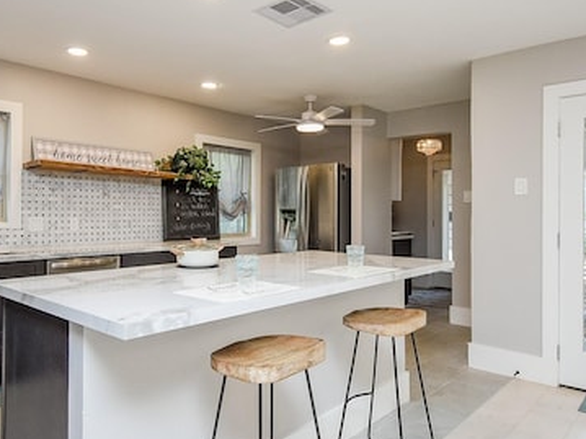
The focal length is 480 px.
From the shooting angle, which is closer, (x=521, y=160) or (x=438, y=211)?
(x=521, y=160)

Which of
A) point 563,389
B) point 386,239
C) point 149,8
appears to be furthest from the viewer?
point 386,239

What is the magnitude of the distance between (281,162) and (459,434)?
13.8ft

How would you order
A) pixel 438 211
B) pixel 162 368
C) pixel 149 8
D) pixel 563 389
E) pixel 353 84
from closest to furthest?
pixel 162 368 < pixel 149 8 < pixel 563 389 < pixel 353 84 < pixel 438 211

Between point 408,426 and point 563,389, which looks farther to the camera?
point 563,389

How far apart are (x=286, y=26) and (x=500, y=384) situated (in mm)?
2940

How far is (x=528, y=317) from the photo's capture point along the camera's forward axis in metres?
3.80

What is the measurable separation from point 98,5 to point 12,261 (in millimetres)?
1819

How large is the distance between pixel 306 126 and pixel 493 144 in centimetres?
153

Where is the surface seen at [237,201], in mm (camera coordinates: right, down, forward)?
(-707, -226, 5813)

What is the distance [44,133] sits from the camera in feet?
12.7

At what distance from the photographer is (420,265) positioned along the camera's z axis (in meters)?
2.71

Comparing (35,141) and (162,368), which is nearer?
(162,368)

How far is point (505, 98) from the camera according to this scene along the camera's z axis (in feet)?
12.7

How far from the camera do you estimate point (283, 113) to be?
584 centimetres

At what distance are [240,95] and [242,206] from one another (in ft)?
4.85

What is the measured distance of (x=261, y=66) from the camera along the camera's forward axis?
3963 millimetres

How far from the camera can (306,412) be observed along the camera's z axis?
2.42m

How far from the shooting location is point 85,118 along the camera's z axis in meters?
4.19

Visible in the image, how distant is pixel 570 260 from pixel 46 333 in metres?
3.49

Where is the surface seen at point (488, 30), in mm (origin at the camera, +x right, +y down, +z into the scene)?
(1296, -1282, 3372)

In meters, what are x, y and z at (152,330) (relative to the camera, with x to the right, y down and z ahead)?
(-0.38, 0.30, 1.26)

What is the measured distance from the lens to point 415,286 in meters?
7.98
